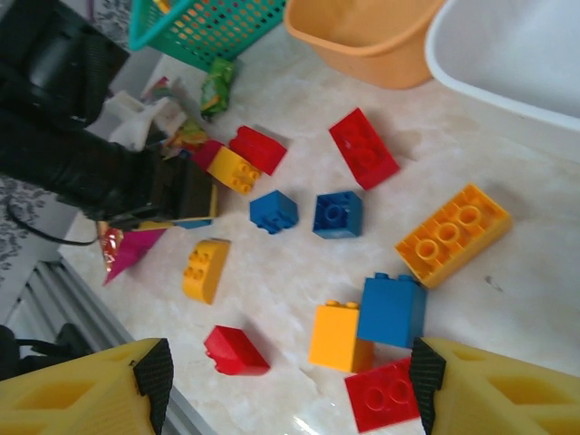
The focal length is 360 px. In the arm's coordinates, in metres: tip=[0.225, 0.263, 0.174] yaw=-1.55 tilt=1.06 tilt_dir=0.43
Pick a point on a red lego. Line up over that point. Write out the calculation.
Red lego: at (258, 149)
Going straight down, the gripper lands at: (449, 381)
Error right in the picture ≈ -0.133 m
Error up in the picture ≈ 0.217 m
Picture right, in the arm's axes = (cos(yaw), sin(yaw)) = (cos(-1.55), sin(-1.55)) = (0.021, -1.000)
Picture up, in the arm's axes = (-sin(yaw), cos(yaw)) = (1.000, 0.021)
Move = error right × picture right + error up × picture up = -0.133 × (0.021, -1.000) + 0.217 × (1.000, 0.021) = (0.214, 0.138) m
Goal = tip + move = (0.225, 0.263) + (0.214, 0.138) = (0.439, 0.401) m
Length of the move = √(0.214² + 0.138²) = 0.255 m
Lined up before the move (within 0.02 m)? 0.255 ≥ 0.02, so no
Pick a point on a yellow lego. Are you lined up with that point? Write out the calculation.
Yellow lego: at (234, 169)
Going straight down, the gripper lands at: (449, 381)
Error right in the picture ≈ -0.154 m
Error up in the picture ≈ 0.194 m
Picture right, in the arm's axes = (cos(yaw), sin(yaw)) = (cos(-1.55), sin(-1.55)) = (0.021, -1.000)
Picture up, in the arm's axes = (-sin(yaw), cos(yaw)) = (1.000, 0.021)
Move = error right × picture right + error up × picture up = -0.154 × (0.021, -1.000) + 0.194 × (1.000, 0.021) = (0.191, 0.158) m
Goal = tip + move = (0.225, 0.263) + (0.191, 0.158) = (0.416, 0.421) m
Length of the move = √(0.191² + 0.158²) = 0.248 m
Lined up (within 0.02 m)? 0.248 ≥ 0.02, so no
